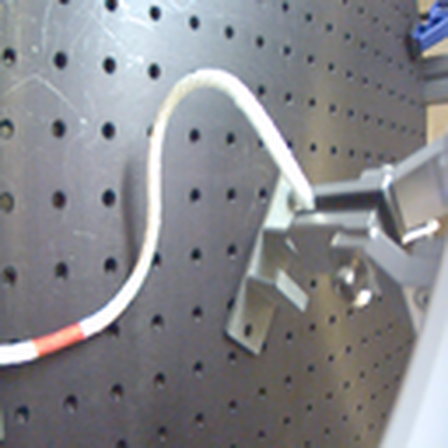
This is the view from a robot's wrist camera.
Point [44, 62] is 0.0 centimeters above the table.
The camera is 16.9 centimeters above the table.
